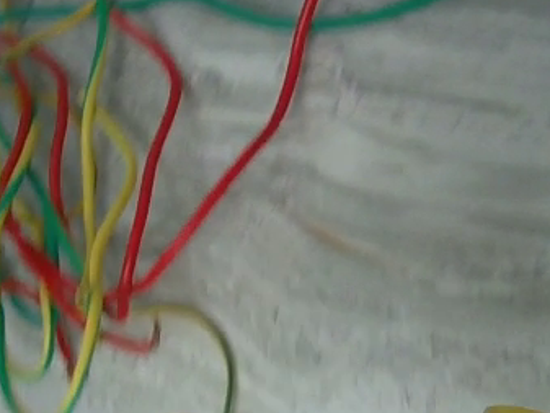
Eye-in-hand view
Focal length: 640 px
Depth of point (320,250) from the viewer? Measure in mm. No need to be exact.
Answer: 159
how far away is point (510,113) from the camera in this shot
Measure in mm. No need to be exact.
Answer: 135
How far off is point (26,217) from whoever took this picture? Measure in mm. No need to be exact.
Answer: 205
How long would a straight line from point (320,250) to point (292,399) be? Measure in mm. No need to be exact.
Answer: 39
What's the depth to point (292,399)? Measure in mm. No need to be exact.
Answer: 164
